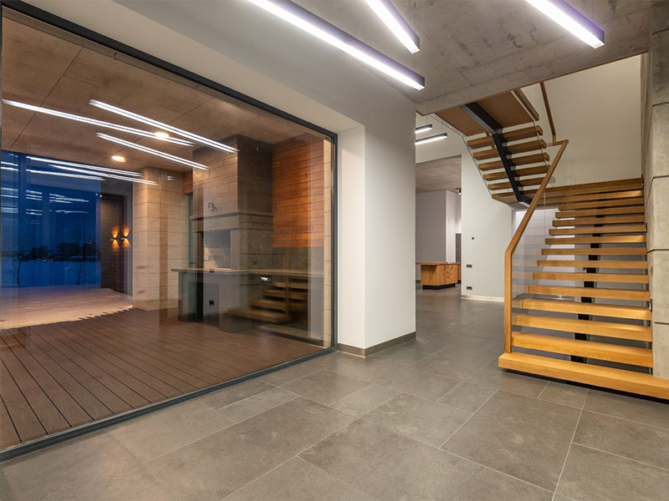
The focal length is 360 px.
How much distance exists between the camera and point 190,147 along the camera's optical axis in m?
3.04

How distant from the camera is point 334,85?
373 centimetres

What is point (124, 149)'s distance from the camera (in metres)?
2.63

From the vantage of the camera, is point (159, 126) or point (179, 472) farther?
point (159, 126)

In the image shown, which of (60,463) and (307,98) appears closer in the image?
(60,463)

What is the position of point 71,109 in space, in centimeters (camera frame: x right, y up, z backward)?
(-170, 91, -238)

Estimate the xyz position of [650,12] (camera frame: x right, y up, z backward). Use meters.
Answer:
(2.82, 2.12, -3.12)

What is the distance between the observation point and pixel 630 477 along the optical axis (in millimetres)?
1863

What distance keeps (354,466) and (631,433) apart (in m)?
1.89

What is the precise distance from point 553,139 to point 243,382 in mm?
7973

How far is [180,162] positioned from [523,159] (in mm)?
6660

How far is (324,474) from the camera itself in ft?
6.32

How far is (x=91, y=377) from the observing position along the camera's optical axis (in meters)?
2.57

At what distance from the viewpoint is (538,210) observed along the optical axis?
4.98 meters

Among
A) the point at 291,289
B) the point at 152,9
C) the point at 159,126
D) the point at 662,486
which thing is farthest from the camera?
the point at 291,289

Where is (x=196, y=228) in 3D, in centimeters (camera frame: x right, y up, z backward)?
(-116, 19, -306)

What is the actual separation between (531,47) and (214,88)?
320cm

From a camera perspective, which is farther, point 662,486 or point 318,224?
point 318,224

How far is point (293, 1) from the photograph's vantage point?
3227 millimetres

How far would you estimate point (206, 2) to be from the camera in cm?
262

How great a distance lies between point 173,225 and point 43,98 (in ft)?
3.61

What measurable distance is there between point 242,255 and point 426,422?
2194mm

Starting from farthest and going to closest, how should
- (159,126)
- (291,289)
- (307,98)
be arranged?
(291,289) > (307,98) > (159,126)
